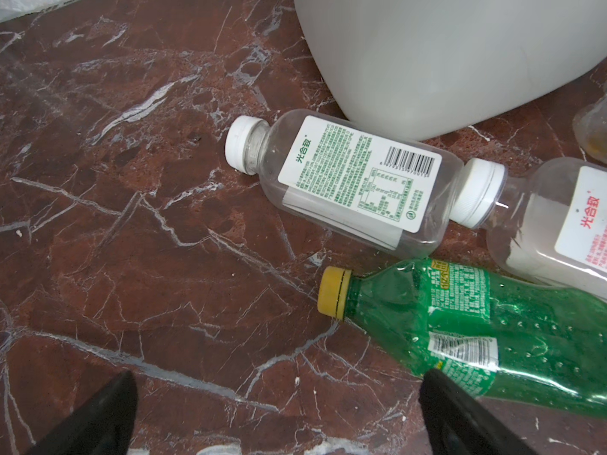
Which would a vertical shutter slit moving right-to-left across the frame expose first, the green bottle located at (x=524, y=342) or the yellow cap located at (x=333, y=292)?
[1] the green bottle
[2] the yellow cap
1
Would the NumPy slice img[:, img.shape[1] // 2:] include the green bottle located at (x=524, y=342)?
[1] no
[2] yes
2
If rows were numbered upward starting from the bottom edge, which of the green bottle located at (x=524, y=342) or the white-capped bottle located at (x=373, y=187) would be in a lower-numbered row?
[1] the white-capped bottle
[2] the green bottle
2
